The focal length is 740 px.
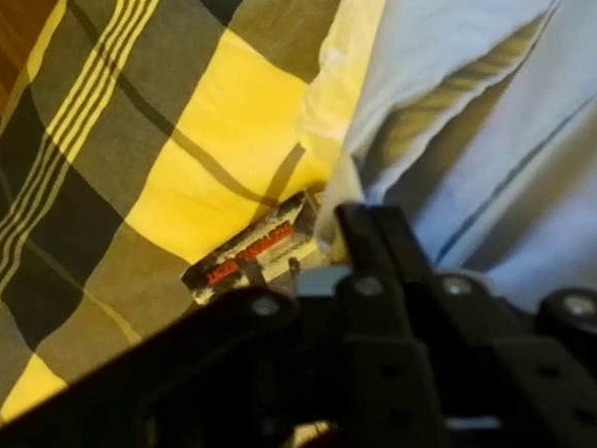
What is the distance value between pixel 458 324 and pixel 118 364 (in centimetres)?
5.3

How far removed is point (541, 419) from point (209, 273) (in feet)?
1.210

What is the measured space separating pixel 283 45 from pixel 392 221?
26.9 cm

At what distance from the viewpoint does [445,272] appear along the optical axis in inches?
5.39

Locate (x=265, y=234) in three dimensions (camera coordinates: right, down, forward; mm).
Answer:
(-19, 6, 428)

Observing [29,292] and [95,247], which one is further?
[29,292]

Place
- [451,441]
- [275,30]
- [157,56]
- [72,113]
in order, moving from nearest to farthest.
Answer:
[451,441], [275,30], [157,56], [72,113]

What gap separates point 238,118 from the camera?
1.437ft

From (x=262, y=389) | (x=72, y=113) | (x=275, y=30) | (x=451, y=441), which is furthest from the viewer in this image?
(x=72, y=113)

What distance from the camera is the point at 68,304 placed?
553mm

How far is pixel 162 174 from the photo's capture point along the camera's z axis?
0.478 m

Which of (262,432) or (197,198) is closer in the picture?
(262,432)

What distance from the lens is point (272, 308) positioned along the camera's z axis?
121 mm

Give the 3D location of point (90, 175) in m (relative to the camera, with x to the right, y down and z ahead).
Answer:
(-0.147, -0.034, 0.514)

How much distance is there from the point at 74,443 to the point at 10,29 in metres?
1.714

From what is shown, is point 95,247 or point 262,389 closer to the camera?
point 262,389

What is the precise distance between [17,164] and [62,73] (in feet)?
0.289

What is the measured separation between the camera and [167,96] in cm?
46.1

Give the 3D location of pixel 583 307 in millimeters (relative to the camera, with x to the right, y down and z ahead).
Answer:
(45, 13, 125)

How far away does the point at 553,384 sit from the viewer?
0.326 feet

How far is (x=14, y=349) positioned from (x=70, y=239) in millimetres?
120

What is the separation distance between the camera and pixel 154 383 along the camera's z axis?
0.333ft

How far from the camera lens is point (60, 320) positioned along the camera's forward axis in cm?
56.0
